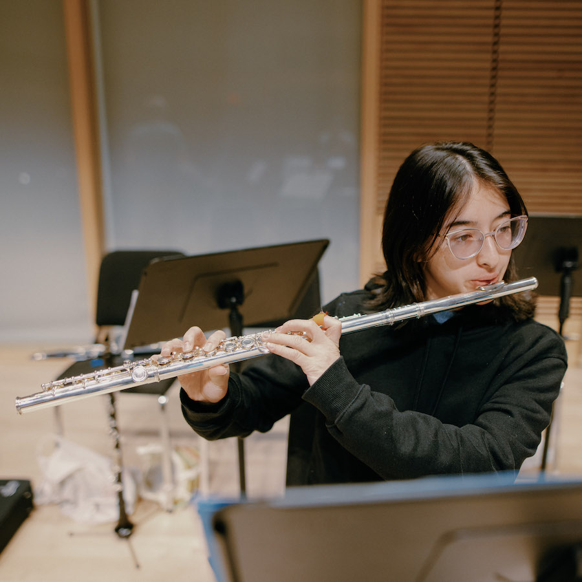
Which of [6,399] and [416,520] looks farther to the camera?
[6,399]

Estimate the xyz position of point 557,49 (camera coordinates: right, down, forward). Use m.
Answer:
(1.68, -1.53, 3.04)

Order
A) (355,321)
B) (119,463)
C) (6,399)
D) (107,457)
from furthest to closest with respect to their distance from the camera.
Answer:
(6,399), (107,457), (119,463), (355,321)

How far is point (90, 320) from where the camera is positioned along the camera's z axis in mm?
3846

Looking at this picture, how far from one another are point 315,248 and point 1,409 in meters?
2.35

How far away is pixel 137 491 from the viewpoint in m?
2.14

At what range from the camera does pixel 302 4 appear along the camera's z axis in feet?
10.5

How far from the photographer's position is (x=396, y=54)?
3.05 m

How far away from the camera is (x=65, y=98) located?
342cm

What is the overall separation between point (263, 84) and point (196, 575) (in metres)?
2.93

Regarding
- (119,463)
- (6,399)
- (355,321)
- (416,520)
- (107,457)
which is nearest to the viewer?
(416,520)

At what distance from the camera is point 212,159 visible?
348 cm

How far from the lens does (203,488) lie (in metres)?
2.18

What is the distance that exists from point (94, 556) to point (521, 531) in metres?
1.77

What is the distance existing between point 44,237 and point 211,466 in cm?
236

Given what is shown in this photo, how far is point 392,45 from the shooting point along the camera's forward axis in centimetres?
304

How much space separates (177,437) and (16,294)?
81.1 inches

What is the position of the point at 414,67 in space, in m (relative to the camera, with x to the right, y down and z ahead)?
(0.79, -1.43, 3.08)

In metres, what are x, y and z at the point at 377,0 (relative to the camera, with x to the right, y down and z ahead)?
(0.54, -1.79, 2.97)

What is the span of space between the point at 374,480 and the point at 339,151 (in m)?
2.70

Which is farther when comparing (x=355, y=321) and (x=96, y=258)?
(x=96, y=258)

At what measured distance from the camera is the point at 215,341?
1.02 meters
